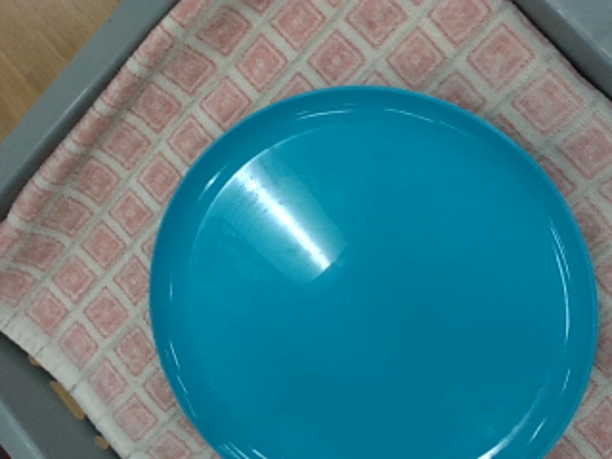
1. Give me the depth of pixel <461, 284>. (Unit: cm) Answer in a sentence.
Seen from the camera, pixel <461, 284> lies at a depth of 22.5 cm.
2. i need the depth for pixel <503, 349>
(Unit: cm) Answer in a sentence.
The range from the camera to pixel <503, 349> is 22.4 cm.
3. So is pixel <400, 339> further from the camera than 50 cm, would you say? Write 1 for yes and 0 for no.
0
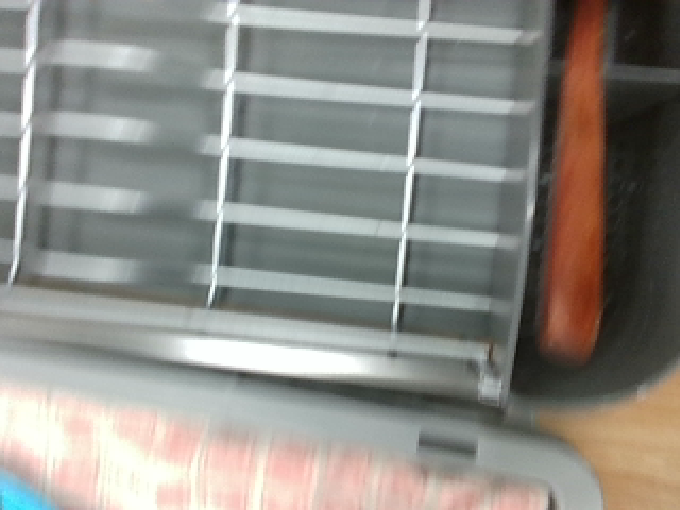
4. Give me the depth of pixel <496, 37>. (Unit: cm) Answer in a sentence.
Seen from the camera, pixel <496, 37> lies at a depth of 29.2 cm.
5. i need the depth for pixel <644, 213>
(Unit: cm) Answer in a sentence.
The range from the camera to pixel <644, 213> is 21.8 cm.
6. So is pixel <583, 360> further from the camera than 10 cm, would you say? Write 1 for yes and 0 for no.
1
